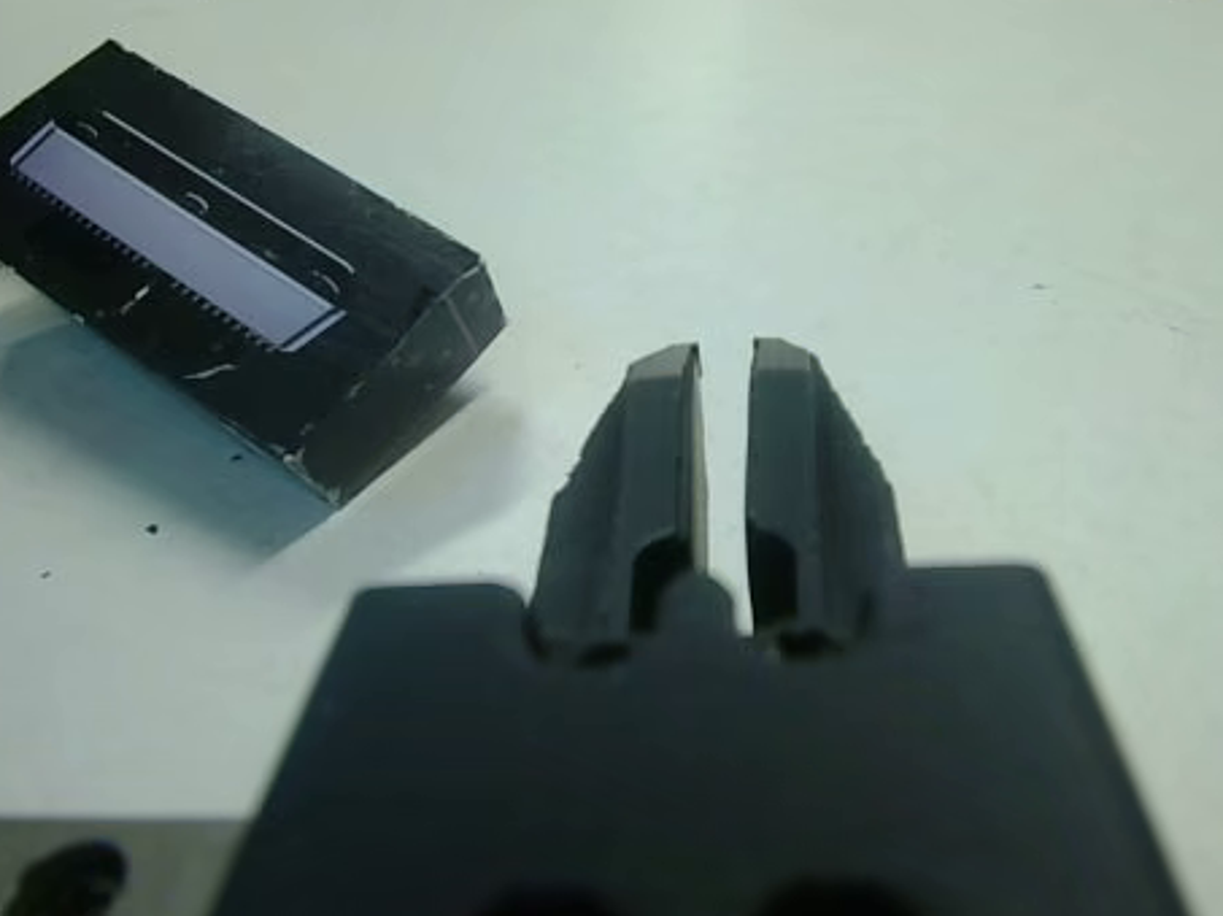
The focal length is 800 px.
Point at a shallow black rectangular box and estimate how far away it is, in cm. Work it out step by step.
Position in the image: (295, 301)
Edge pixels: (135, 356), (289, 144)
Span in the image = √((289 - 135)² + (356 - 144)²) = 262 px
True span ≈ 5.2 cm
Distance = focal length × true span / span in the image = 800 × 5.2 / 262 = 15.9 cm
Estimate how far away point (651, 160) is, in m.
0.284
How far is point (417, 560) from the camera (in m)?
0.153
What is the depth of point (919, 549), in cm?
16.5
